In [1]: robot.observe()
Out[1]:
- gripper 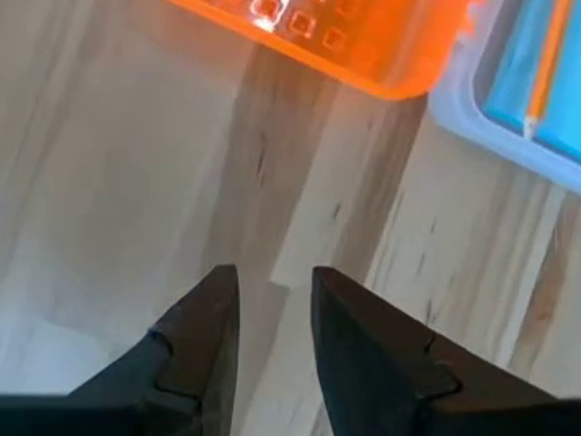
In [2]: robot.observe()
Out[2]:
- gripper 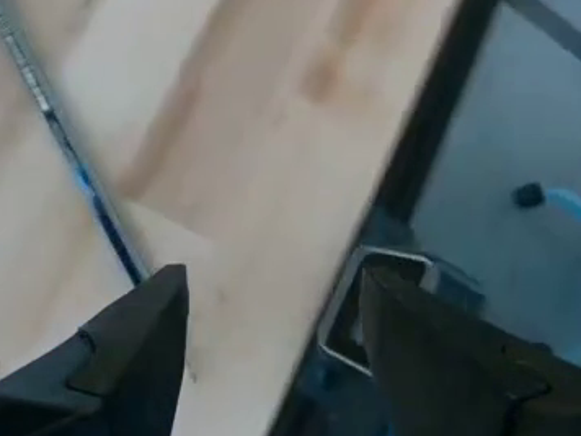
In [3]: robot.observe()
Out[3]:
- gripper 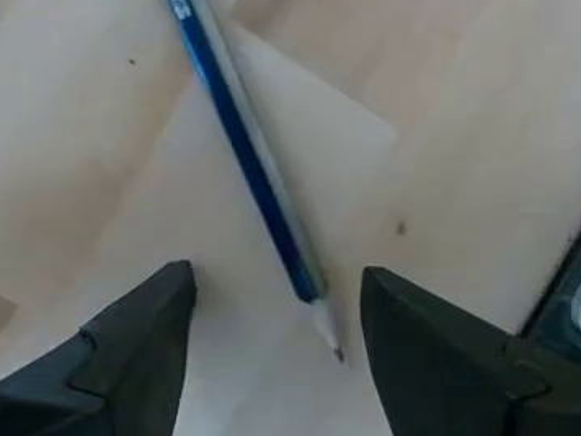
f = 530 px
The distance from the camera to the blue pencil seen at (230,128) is 4.1 inches.
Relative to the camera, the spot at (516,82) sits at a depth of 4.7 inches.
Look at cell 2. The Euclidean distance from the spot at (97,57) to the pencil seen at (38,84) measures 0.9 inches.
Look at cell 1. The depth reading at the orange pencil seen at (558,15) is 10.1 inches.
